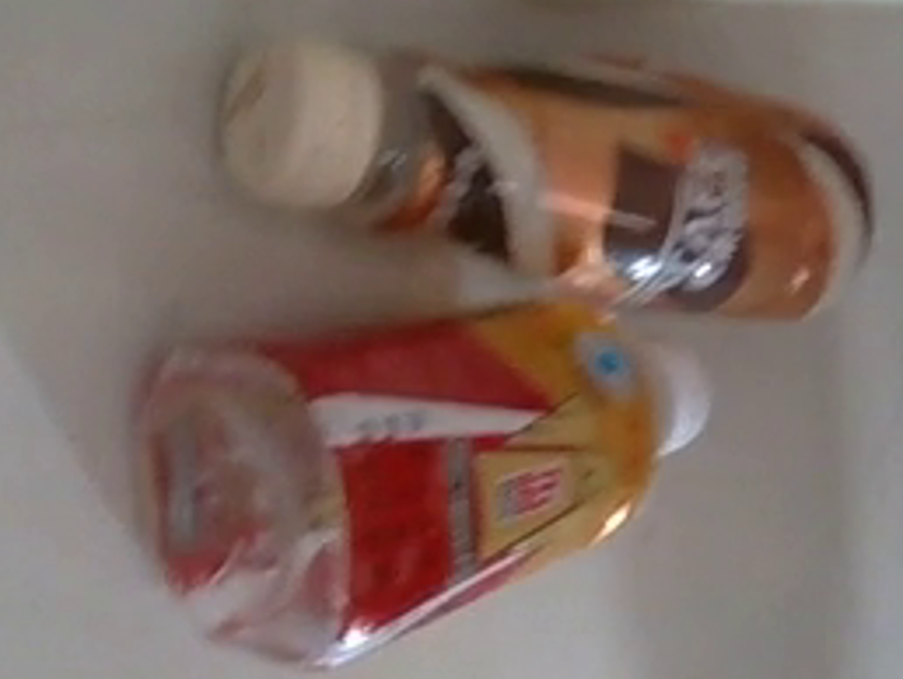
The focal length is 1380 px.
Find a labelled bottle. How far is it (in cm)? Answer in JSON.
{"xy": [621, 183], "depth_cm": 29.7}
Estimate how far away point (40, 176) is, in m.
0.246
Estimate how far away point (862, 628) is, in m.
0.502
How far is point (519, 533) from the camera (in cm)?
26.8
